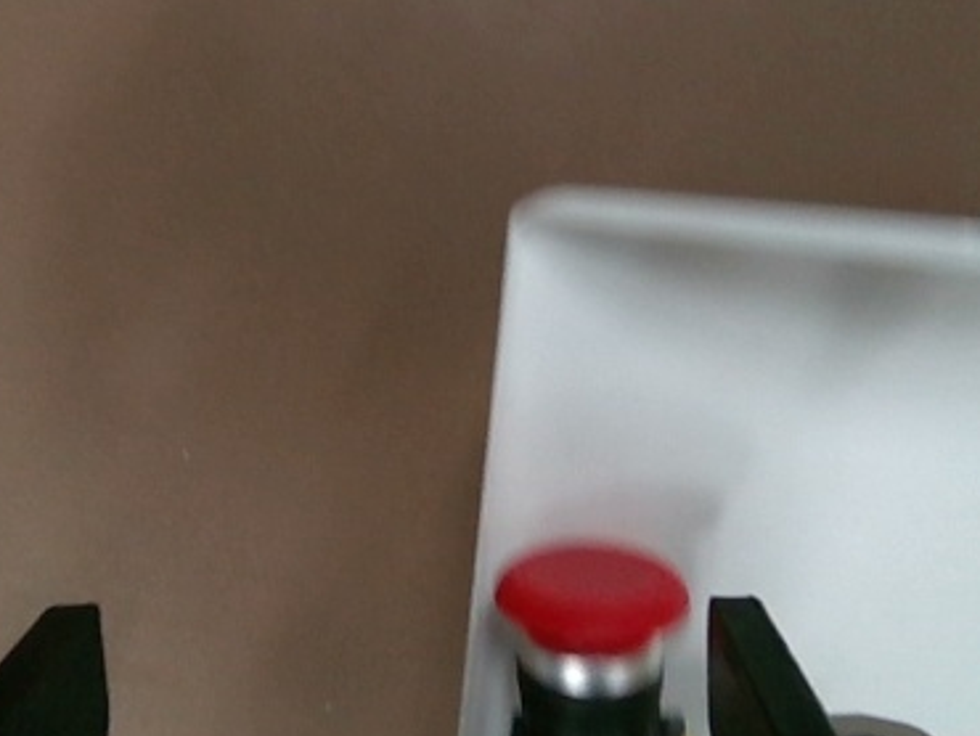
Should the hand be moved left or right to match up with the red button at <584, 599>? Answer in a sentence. From the hand's current position, the red button at <584, 599> is to the right.
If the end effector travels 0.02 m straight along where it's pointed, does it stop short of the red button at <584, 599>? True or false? true
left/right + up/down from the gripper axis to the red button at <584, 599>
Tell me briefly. Move the gripper 0.035 m right and 0.024 m down.
